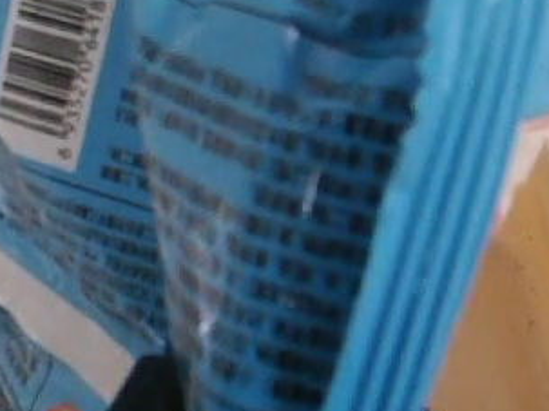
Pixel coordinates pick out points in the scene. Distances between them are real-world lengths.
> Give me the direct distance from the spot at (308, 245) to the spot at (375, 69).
About 1.5 cm.
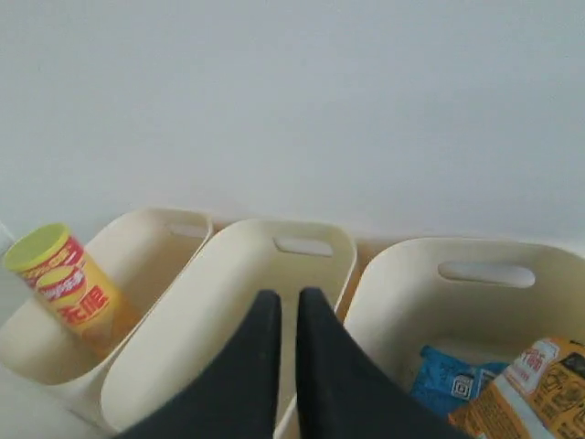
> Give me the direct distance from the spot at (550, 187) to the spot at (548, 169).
About 1.6 cm.
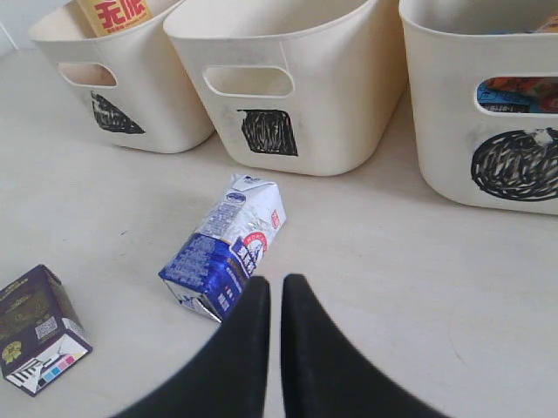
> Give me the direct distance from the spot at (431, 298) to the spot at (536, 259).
About 7.3 cm.
